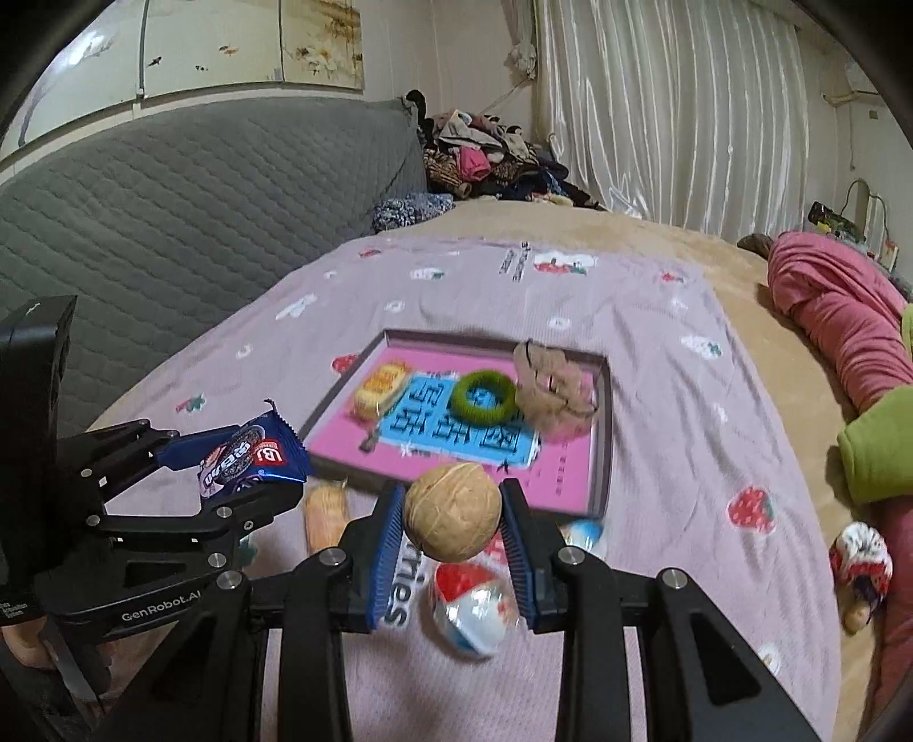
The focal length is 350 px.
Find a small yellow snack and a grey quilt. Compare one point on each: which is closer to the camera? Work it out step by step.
Small yellow snack: at (378, 392), depth ≈ 38.3 cm
Grey quilt: at (192, 233), depth ≈ 55.5 cm
Compare the depths: 38.3 < 55.5
Closer: small yellow snack
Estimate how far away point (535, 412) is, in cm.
34.2
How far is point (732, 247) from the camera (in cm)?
98.7
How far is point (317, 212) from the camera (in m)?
0.913
